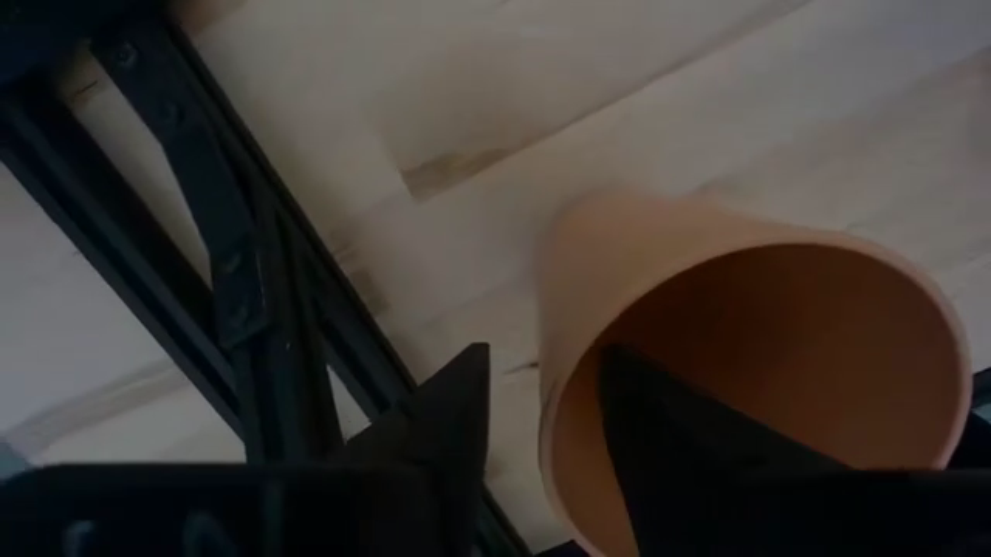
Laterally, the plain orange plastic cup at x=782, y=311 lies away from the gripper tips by 7 centimetres right.
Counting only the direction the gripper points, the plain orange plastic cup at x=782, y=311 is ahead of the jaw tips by 4 centimetres.
